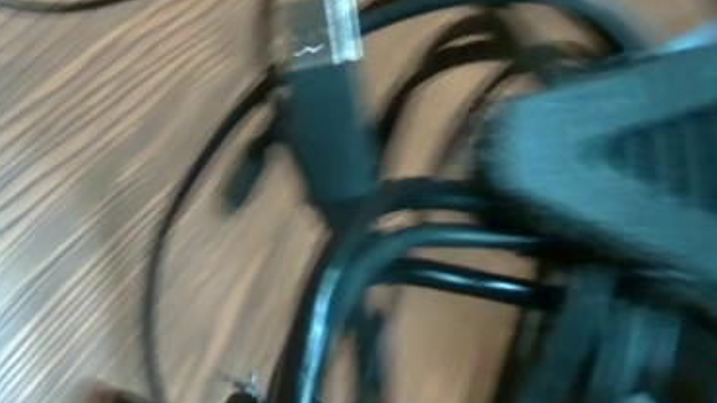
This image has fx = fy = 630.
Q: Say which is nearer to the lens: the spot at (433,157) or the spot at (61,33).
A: the spot at (61,33)
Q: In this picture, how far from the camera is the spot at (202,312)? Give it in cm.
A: roughly 35.6 cm
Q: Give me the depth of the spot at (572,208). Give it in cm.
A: roughly 9.8 cm
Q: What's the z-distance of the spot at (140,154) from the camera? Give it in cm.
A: roughly 36.6 cm
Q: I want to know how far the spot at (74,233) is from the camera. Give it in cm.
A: roughly 32.5 cm
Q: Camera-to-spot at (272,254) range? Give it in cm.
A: roughly 40.0 cm
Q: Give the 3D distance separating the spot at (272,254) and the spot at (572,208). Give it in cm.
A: roughly 31.6 cm
